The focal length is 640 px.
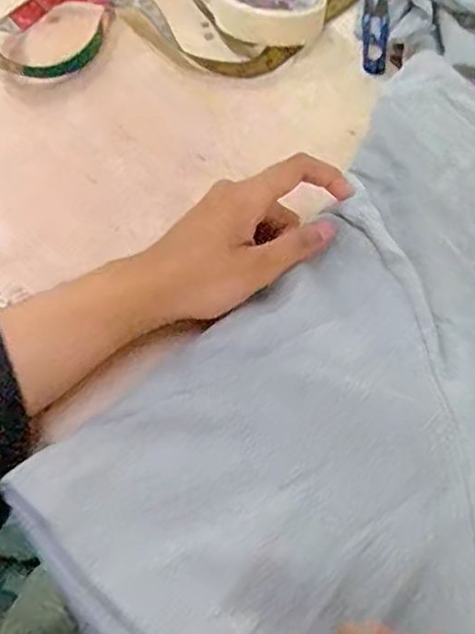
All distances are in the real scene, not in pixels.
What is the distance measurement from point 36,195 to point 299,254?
20.7cm

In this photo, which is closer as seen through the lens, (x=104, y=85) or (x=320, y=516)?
(x=320, y=516)

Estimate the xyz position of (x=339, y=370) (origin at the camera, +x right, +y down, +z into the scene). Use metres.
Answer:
(0.056, 0.030, 0.351)

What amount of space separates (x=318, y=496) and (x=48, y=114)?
0.36 meters

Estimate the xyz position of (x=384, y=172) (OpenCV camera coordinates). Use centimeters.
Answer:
(9.5, -9.4, 41.0)

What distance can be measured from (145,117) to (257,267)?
0.20 m

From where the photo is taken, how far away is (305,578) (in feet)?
1.01

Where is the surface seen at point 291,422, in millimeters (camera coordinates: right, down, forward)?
(29, 56, 338)

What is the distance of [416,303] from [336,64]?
262 mm

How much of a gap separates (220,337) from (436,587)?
171 millimetres

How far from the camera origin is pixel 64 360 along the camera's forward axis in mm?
356

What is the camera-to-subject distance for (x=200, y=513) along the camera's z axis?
12.55 inches

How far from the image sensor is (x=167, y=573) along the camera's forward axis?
11.82 inches

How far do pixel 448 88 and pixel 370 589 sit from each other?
1.089 ft

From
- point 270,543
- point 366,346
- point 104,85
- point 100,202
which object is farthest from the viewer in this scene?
point 104,85

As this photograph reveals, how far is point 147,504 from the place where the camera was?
32.1 cm

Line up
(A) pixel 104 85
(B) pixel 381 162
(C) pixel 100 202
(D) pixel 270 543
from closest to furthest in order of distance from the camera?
1. (D) pixel 270 543
2. (B) pixel 381 162
3. (C) pixel 100 202
4. (A) pixel 104 85

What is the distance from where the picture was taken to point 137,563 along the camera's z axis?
0.30 metres

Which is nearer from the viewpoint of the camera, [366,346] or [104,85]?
[366,346]

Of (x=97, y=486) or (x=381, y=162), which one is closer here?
(x=97, y=486)

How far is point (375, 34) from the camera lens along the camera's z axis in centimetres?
54.8

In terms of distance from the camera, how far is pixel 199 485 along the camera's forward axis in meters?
0.33

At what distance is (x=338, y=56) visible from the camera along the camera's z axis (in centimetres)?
53.5
